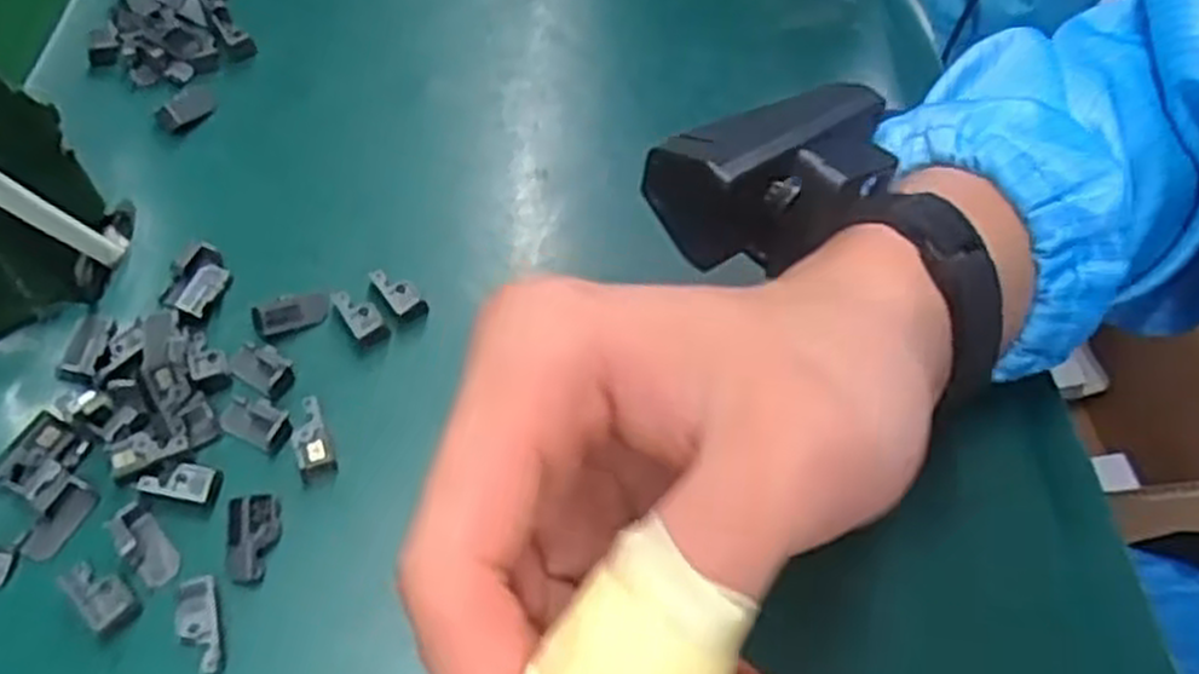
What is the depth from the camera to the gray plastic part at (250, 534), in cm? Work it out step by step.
Opposite edges: (254, 494), (251, 586)
Real size across the line of sight ≈ 2.5 cm
Apparent size = sqrt((254 - 251)^2 + (586 - 494)^2) = 92 px
Focal length ≈ 930 px
Depth = focal length * real size / apparent size = 930 * 2.5 / 92 = 25.3 cm
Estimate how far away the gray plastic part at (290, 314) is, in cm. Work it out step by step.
Opposite edges: (253, 326), (330, 302)
Real size across the line of sight ≈ 2.6 cm
Apparent size = sqrt((330 - 253)^2 + (326 - 302)^2) = 81 px
Depth = focal length * real size / apparent size = 930 * 2.6 / 81 = 29.9 cm
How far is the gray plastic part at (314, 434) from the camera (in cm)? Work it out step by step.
Opposite edges: (305, 398), (327, 475)
Real size across the line of sight ≈ 2.3 cm
Apparent size = sqrt((327 - 305)^2 + (475 - 398)^2) = 80 px
Depth = focal length * real size / apparent size = 930 * 2.3 / 80 = 26.7 cm
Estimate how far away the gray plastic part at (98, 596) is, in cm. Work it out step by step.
Opposite edges: (74, 565), (122, 628)
Real size across the line of sight ≈ 2.1 cm
Apparent size = sqrt((122 - 74)^2 + (628 - 565)^2) = 79 px
Depth = focal length * real size / apparent size = 930 * 2.1 / 79 = 24.7 cm
